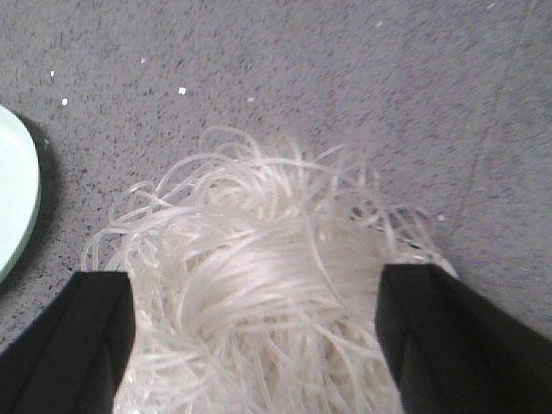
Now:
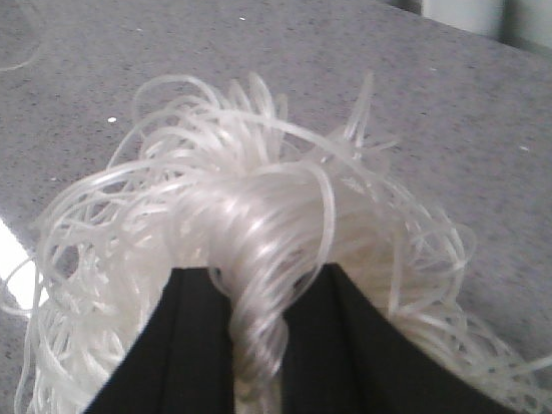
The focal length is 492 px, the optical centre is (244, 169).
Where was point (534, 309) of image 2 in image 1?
[218, 108]
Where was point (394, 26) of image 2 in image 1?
out of view
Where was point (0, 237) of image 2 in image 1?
out of view
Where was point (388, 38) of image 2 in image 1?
out of view
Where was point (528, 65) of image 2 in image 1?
out of view
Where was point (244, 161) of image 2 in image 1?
moved
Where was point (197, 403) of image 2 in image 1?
on the gripper
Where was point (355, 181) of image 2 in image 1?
moved
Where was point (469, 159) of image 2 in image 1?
out of view
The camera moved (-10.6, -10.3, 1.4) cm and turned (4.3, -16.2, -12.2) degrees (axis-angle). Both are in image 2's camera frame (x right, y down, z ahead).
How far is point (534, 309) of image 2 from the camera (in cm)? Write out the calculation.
Same point in image 1: (218, 108)
Lens distortion: small
With the camera's turn undone = (218, 108) rotated by (-4.3, 16.2, 12.2) degrees = (368, 155)
Disparity in x = 368 - 534 = -166 px
Pixels from centre = 368 - 244 = 124 px
Depth = (focal length * move right - pixels from centre * move ahead) / disparity = (492 * (-10.6) - 124 * 1.4) / (-166) = (-5215.2 - 173.6) / (-166) = -5388.8 / (-166) = 32.5 cm
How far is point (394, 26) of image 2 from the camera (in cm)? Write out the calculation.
Same point in image 1: out of view, so can't triangulate
Depth ≈ 52.4 cm
